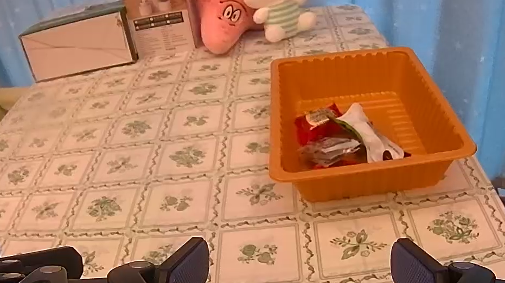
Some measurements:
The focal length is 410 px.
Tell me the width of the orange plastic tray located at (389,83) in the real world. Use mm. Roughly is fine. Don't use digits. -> Two hundred thirteen millimetres.
